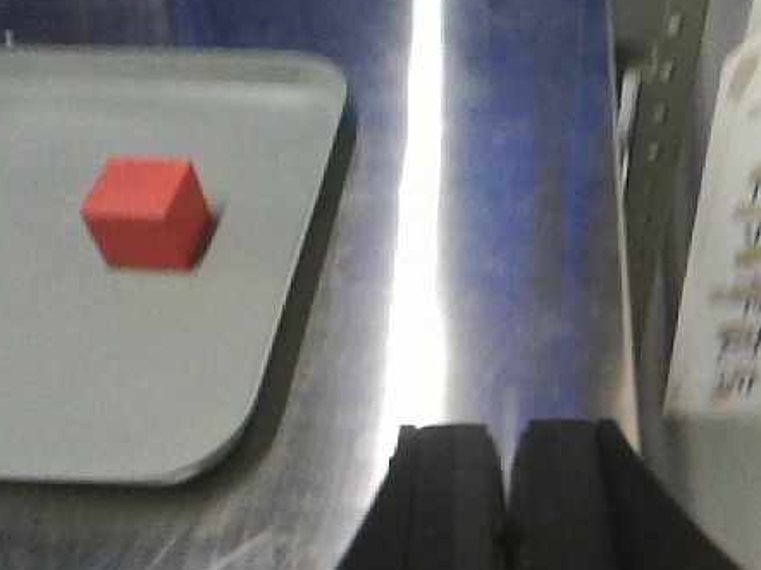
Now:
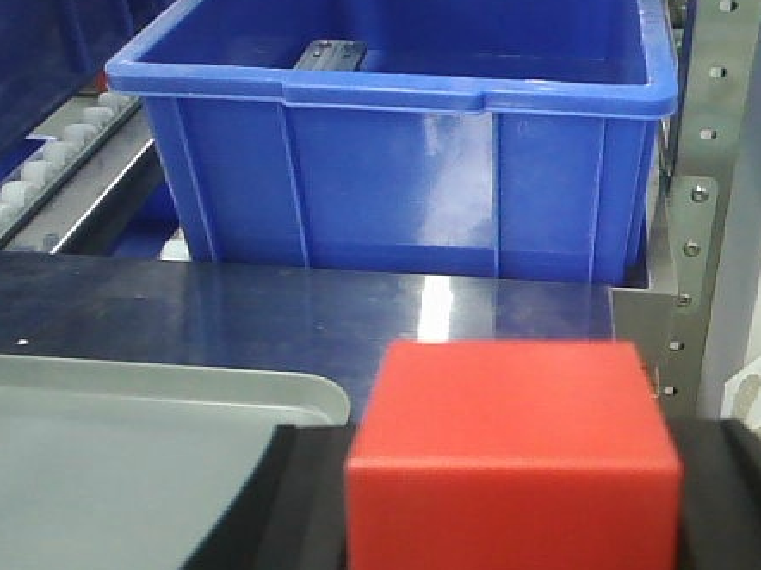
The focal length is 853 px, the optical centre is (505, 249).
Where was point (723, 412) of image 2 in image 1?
[721, 88]
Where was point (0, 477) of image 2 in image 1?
[19, 167]
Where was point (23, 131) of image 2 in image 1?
out of view
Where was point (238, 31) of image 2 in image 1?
out of view
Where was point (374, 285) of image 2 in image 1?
out of view
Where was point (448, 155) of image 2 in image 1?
out of view
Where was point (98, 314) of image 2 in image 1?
[80, 10]
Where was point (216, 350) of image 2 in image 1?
[206, 41]
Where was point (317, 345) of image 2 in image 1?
[308, 32]
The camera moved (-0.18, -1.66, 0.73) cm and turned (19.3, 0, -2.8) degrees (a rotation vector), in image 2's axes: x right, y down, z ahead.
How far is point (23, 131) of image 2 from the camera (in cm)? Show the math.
Same point in image 1: out of view, so can't triangulate
Depth by eye ~ 78.8 cm
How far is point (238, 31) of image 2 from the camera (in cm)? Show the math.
Same point in image 1: out of view, so can't triangulate
Depth by eye ~ 68.6 cm
